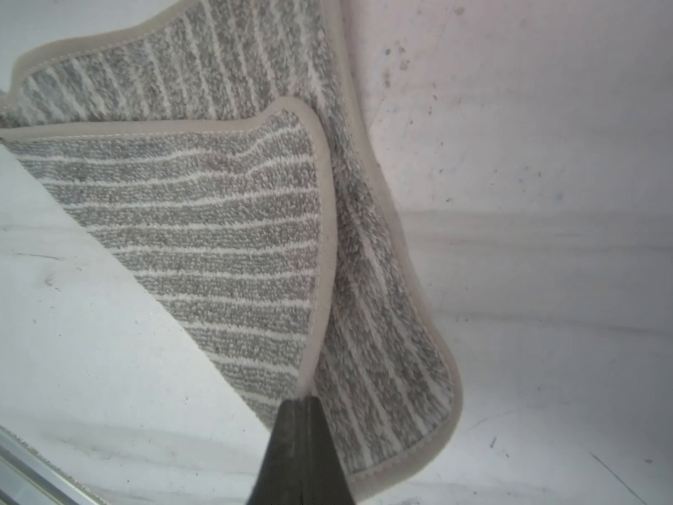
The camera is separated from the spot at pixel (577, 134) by 0.132 m.
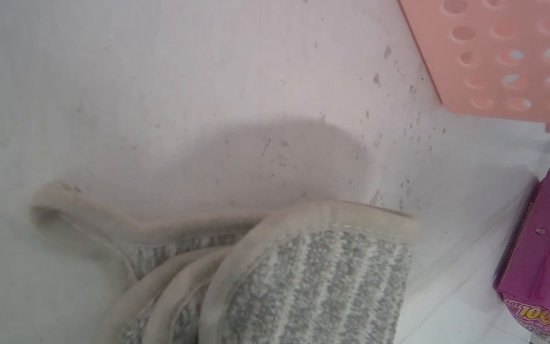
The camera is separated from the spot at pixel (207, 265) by 0.091 m.
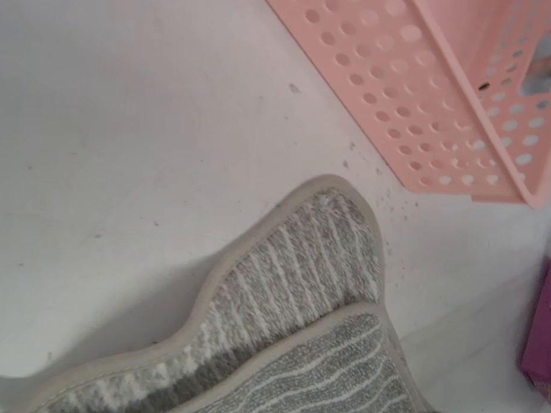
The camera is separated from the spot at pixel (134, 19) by 0.177 m.
